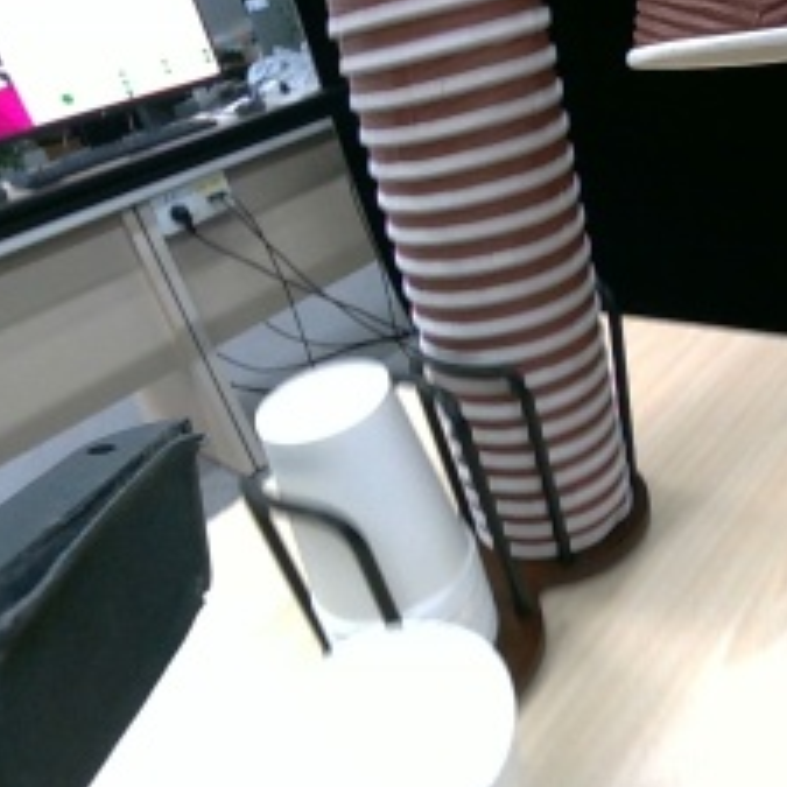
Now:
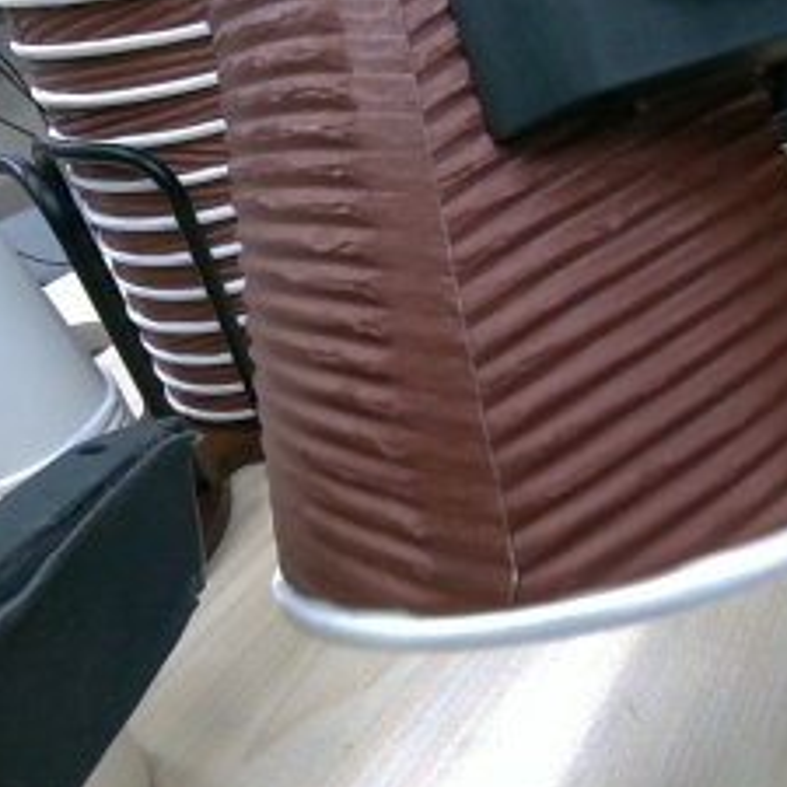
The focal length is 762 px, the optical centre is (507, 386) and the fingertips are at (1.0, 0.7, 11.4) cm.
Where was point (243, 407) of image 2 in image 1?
[550, 540]
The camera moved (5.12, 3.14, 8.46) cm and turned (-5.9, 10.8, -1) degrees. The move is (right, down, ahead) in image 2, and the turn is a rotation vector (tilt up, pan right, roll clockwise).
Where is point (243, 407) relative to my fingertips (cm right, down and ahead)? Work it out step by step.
Same point in image 1: (550, 540)
Lens distortion: small
With the camera's turn undone = (550, 540) rotated by (5.9, -10.8, 1) degrees = (404, 460)
Parallax in x = 404 - 243 = 161 px
Pixels from centre = 404 - 507 = -103 px
Depth = (focal length * move right - pixels from centre * move ahead) / parallax = (762 * 5.12 - (-103) * 8.46) / 161 = (3901.44 - (-871.38)) / 161 = 4772.82 / 161 = 29.6 cm
Right of the camera = (x - centre x) * depth / focal length = (243 - 507) * 29.6 / 762 = -10.3 cm
Down from the camera = (y - centre y) * depth / focal length = (407 - 386) * 29.6 / 762 = 0.8 cm
Offset = (right, down, depth) - fingertips = (-10.3, 0.8, 29.6) - (1.0, 0.7, 11.4) = (-11.3, 0.1, 18.2) cm
Would closing now pinch that exact spot? no
